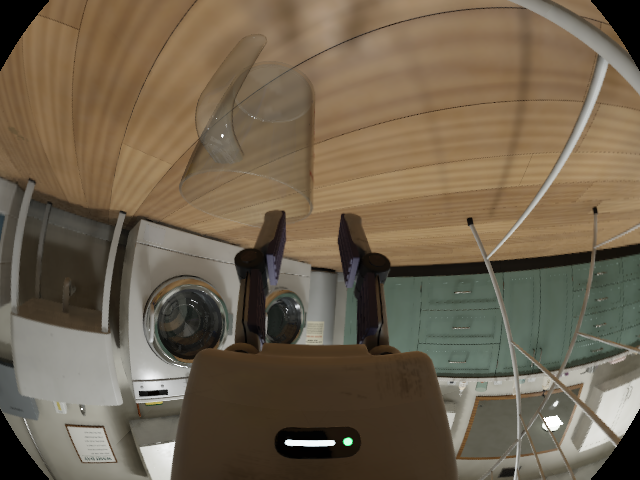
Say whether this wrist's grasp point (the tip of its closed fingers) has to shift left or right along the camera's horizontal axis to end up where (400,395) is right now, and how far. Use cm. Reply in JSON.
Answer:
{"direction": "right", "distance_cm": 2.5}

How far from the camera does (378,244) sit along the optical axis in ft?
3.071

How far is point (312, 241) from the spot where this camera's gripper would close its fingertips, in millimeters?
831

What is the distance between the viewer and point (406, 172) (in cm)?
36.1

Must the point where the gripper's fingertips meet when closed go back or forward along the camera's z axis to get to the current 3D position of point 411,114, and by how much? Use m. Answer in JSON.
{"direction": "forward", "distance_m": 0.089}

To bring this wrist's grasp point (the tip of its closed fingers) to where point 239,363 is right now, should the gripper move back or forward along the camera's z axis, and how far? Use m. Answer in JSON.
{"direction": "back", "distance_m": 0.089}

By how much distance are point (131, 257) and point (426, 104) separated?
1.115 metres

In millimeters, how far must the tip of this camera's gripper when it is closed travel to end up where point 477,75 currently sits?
243

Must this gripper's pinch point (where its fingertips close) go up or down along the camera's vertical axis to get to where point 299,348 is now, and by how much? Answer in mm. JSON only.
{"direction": "down", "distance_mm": 32}

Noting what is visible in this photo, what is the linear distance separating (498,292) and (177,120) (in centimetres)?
77.9

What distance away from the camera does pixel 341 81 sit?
19.2 cm

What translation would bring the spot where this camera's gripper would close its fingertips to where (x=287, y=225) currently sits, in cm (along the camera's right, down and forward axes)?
(-10.8, -5.0, 61.1)

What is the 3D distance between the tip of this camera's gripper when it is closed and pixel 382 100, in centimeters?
19.6

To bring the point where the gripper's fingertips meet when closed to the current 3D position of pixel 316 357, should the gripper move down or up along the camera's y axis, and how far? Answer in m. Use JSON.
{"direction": "down", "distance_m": 0.033}

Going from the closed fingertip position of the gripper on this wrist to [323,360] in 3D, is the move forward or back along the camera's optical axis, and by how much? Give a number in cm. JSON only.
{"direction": "back", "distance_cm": 8.4}

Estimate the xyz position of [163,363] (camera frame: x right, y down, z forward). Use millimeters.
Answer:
(-706, 557, 693)

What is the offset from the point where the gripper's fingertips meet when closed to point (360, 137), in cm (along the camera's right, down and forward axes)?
(6.3, -14.7, 14.9)

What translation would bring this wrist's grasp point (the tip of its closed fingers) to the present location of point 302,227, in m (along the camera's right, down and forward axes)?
(-0.057, -0.043, 0.624)

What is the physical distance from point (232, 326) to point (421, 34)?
1235mm

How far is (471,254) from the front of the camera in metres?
1.023
